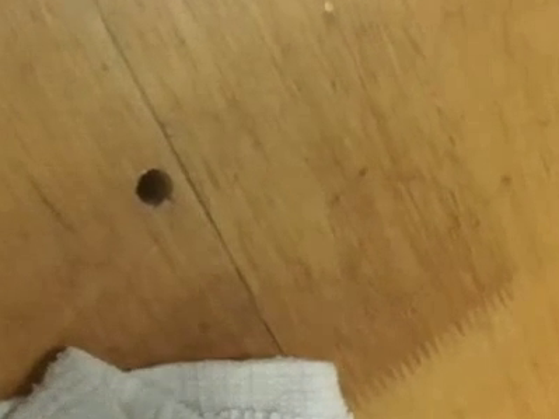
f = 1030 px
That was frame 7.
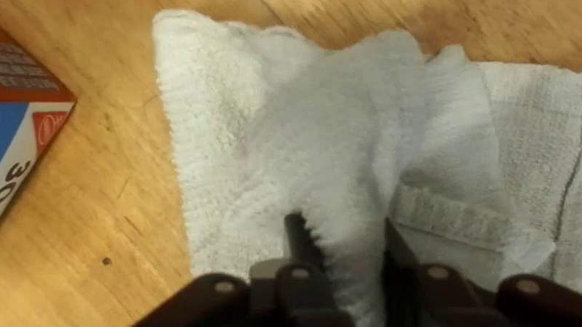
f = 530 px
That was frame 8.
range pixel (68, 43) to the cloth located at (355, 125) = 154mm
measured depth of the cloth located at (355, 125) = 167mm
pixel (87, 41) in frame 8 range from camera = 244mm
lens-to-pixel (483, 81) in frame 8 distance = 203mm
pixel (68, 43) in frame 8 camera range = 245mm
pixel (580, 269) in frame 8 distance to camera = 218mm
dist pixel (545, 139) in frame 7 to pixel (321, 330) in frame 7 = 85mm
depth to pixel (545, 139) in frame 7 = 307mm
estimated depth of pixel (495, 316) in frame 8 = 106mm
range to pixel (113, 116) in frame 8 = 246mm
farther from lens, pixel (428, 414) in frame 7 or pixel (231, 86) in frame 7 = Pixel (428, 414) in frame 7
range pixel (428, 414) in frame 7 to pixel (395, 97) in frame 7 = 91mm
